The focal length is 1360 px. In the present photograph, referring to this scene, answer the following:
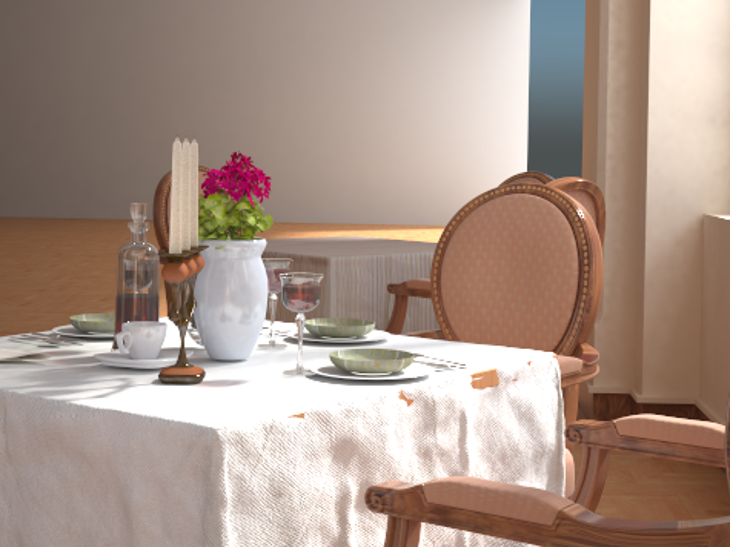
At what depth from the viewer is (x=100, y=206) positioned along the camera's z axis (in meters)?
19.6

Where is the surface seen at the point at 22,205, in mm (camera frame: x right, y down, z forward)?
(-4868, -989, 19663)

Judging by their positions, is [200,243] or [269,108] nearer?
[200,243]

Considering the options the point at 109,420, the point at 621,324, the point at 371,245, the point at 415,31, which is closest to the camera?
the point at 109,420

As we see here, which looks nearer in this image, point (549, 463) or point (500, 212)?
point (549, 463)

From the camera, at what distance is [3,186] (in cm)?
1965

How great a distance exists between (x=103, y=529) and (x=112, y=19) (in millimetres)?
18430

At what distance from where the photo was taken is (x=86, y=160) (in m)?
19.6

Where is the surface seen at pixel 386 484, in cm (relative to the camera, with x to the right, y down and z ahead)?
(3, 24, 159)

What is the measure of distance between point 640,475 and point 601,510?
0.47m

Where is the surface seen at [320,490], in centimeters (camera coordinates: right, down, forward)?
(-5, 26, 167)

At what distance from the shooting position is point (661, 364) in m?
4.74

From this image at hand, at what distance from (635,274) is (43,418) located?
11.5 ft

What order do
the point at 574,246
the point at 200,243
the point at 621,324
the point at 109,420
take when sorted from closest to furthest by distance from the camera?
the point at 109,420, the point at 200,243, the point at 574,246, the point at 621,324

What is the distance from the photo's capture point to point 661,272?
4.72 m

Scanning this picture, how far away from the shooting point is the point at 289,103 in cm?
1930

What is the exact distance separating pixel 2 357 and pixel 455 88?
17.5 meters

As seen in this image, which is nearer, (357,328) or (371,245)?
(357,328)

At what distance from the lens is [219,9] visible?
63.2ft

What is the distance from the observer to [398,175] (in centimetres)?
1930

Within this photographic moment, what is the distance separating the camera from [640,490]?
4.07 m

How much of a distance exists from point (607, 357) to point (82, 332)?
2.99 metres

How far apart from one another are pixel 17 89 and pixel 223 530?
742 inches
